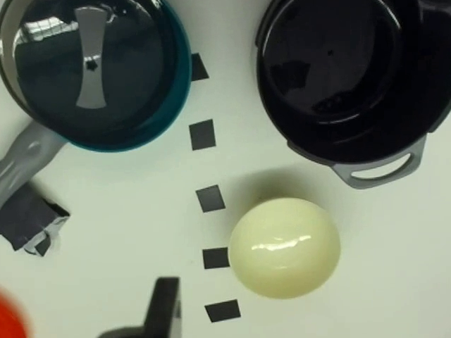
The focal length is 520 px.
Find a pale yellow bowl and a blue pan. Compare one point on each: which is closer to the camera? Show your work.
Pale yellow bowl: pixel (284, 248), depth ≈ 39.2 cm
Blue pan: pixel (171, 106), depth ≈ 34.9 cm
Comparison: 34.9 < 39.2
Closer: blue pan
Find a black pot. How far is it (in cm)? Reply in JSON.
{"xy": [355, 51], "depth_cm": 34.9}
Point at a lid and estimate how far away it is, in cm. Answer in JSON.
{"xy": [91, 58], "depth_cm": 33.6}
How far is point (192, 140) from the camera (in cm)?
37.8
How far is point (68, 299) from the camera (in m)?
0.432
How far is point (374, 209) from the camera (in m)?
0.401
